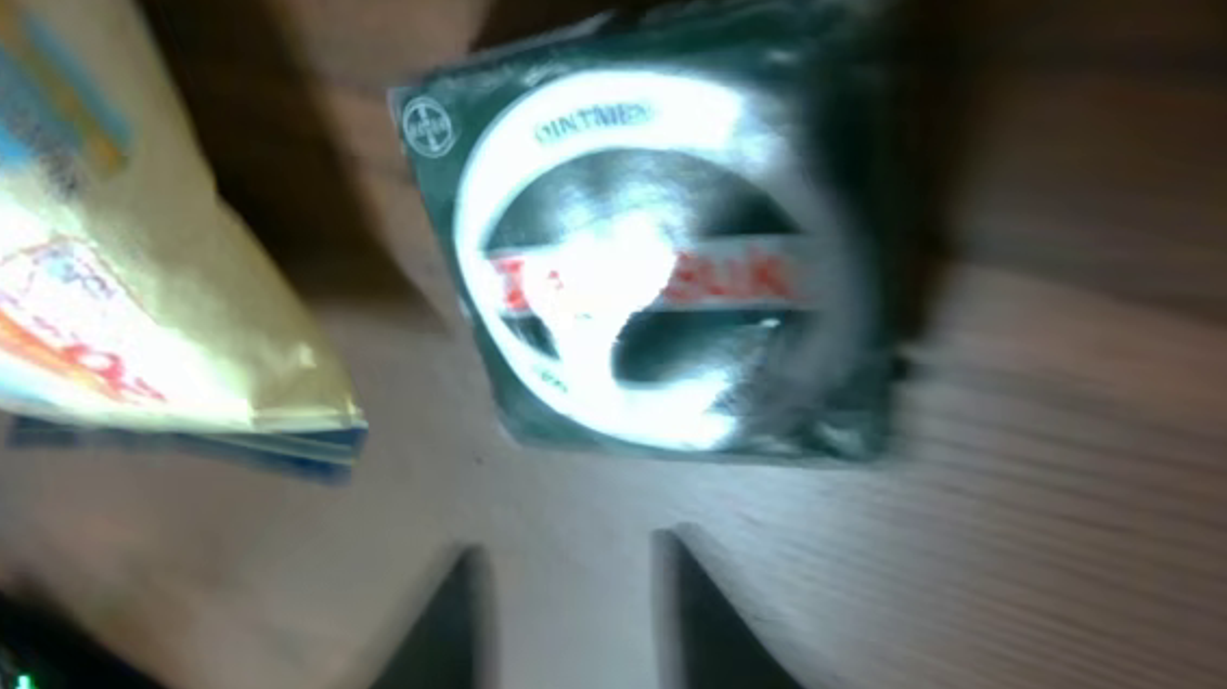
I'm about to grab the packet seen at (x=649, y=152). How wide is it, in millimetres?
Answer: Roughly 64 millimetres.
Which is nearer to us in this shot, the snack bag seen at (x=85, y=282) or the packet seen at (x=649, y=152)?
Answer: The packet.
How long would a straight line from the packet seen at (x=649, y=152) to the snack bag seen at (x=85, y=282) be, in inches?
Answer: Roughly 3.9 inches.
